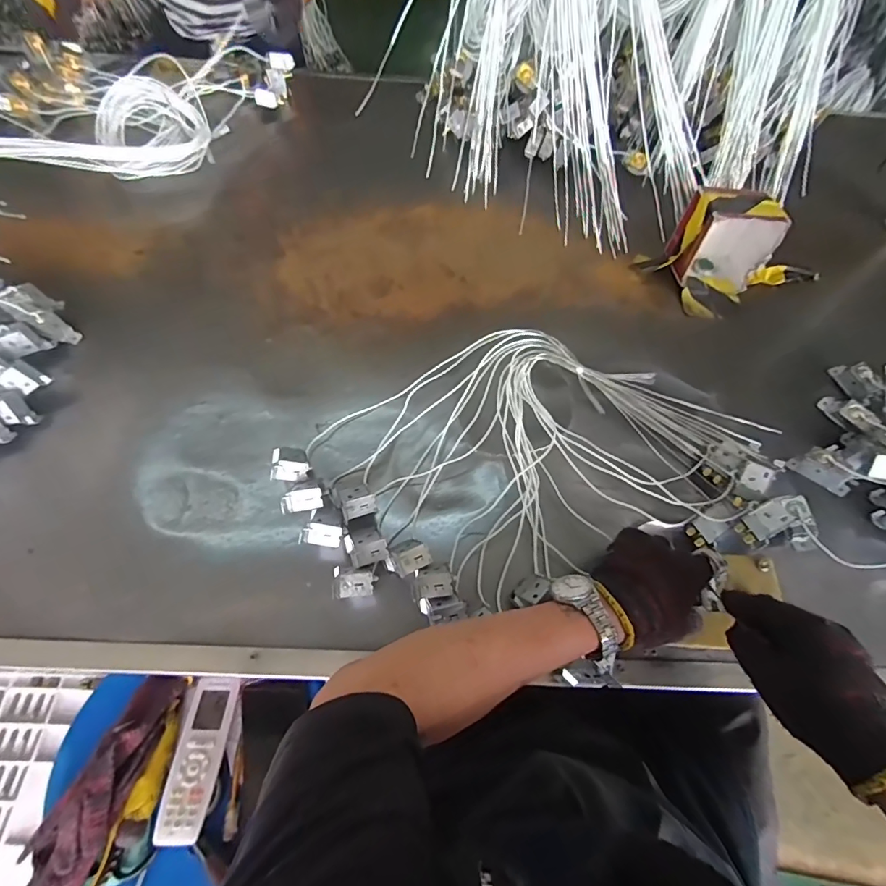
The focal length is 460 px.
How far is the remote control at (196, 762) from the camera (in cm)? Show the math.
Edges: (223, 677), (179, 846)
Physical span across the view ≈ 20.8 cm
Span in the image = √((223 - 179)² + (846 - 677)²) = 175 px
Distance = focal length × physical span / span in the image = 460 × 20.8 / 175 = 54.7 cm
